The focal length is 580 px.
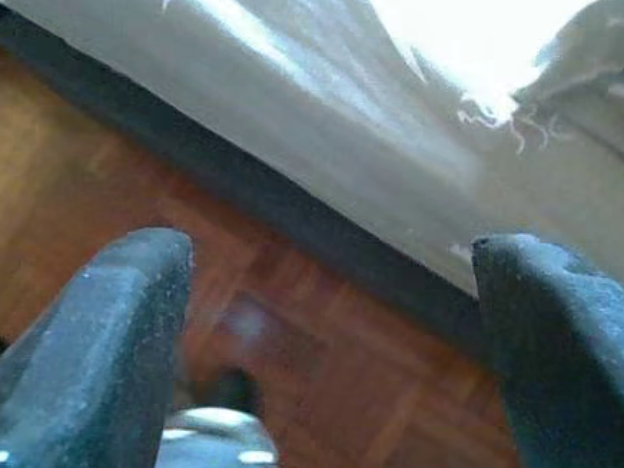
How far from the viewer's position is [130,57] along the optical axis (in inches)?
14.53

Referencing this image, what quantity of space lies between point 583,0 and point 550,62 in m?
0.04

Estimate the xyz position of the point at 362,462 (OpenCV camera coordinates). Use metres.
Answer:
(0.064, 0.292, 0.744)

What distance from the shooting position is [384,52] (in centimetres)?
29.0

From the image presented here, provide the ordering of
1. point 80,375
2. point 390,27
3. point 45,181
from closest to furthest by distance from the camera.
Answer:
point 80,375, point 390,27, point 45,181

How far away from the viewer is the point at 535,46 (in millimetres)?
276

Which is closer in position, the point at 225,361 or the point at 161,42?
the point at 161,42

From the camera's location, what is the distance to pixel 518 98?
28.3cm

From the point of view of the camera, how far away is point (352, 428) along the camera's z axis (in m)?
0.74

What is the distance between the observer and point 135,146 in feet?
2.27

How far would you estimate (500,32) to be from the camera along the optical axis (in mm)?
276

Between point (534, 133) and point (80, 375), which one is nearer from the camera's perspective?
point (80, 375)

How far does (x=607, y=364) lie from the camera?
63mm

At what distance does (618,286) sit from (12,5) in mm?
440

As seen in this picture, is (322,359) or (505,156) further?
(322,359)

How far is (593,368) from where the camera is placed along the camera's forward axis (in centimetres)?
6.5

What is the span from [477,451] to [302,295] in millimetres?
303

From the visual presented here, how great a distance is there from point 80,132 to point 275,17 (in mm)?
470

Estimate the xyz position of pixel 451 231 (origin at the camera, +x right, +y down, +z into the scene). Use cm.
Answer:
(8.7, -0.2, 36.3)

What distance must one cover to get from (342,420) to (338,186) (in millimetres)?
451

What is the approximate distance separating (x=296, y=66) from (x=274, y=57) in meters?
0.01

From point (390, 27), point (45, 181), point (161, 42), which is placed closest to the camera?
point (390, 27)

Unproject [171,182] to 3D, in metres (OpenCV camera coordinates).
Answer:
(-0.172, -0.062, 0.698)
